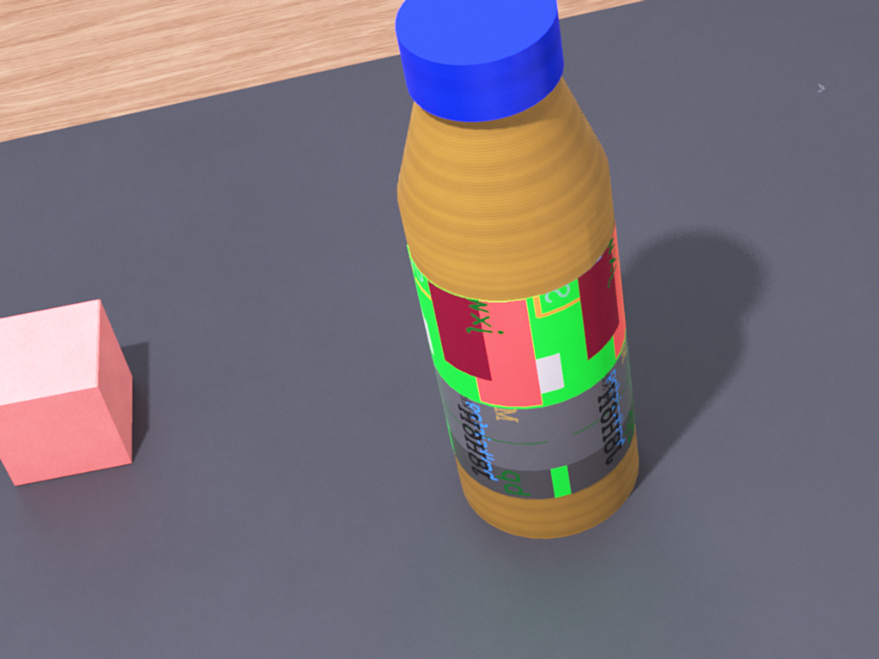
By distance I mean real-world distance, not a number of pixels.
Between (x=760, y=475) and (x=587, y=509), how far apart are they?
42mm

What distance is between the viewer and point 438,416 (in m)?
0.42

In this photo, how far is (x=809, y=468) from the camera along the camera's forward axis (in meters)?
0.39

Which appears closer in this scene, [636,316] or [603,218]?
[603,218]

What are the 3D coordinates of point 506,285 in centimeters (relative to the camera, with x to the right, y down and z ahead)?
(1.3, -0.9, 32.8)

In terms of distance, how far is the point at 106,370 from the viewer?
41.5cm

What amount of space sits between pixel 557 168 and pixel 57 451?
164mm

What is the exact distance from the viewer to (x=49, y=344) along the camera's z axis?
41.3cm

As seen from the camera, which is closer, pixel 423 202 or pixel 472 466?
pixel 423 202

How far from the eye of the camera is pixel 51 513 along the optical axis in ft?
1.36

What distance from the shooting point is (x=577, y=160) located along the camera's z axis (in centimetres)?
32.1

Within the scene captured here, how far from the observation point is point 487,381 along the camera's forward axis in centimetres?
35.1

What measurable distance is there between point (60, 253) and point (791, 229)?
205mm

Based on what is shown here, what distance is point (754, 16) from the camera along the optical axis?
0.51 metres

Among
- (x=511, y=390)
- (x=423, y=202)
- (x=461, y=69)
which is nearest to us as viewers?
(x=461, y=69)

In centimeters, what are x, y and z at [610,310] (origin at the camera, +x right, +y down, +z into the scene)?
(3.6, -0.4, 34.9)

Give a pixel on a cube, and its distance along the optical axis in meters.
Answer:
(63,394), 0.402 meters

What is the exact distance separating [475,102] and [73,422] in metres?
0.16
